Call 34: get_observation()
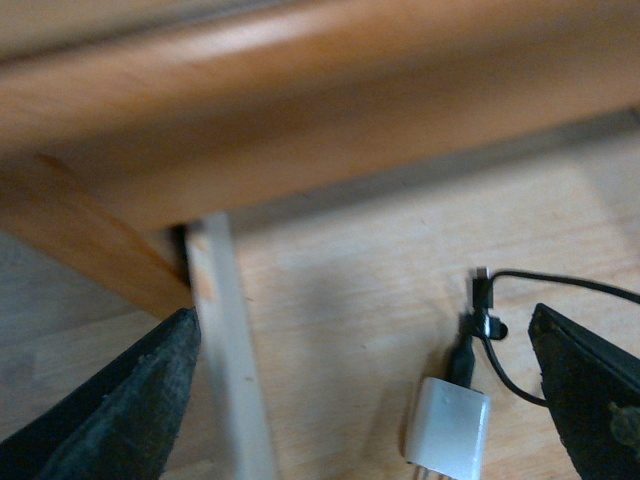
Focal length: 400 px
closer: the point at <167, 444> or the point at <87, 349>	the point at <167, 444>
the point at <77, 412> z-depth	6.6 centimetres
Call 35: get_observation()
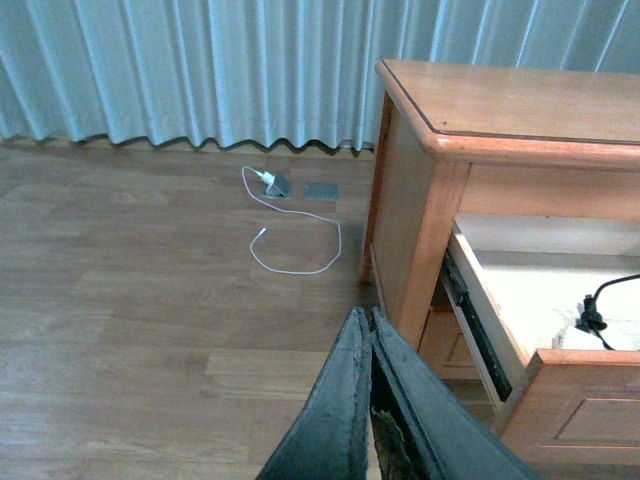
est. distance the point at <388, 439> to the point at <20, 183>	171.4 centimetres
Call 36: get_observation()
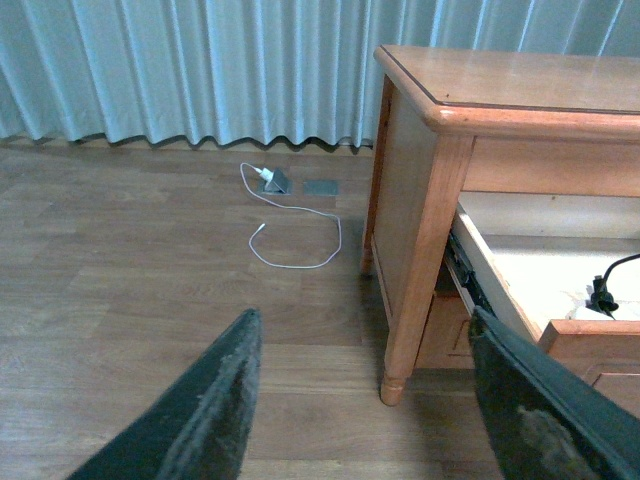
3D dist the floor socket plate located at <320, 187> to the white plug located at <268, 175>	18.7 centimetres
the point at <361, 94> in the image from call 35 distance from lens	155.2 centimetres
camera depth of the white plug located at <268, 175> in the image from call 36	140.4 centimetres
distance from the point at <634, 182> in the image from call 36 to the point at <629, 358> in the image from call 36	25.1 centimetres
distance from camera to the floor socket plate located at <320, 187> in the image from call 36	140.7 centimetres
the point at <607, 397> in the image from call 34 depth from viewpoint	7.4 centimetres
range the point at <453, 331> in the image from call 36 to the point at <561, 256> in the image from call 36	17.4 centimetres
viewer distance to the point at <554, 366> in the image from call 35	27.5 centimetres
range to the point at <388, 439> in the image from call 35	6.6 centimetres
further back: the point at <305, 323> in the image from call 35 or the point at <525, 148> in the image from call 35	the point at <305, 323> in the image from call 35
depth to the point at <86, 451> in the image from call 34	6.4 centimetres
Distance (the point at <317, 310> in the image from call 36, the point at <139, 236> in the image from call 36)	57.1 centimetres
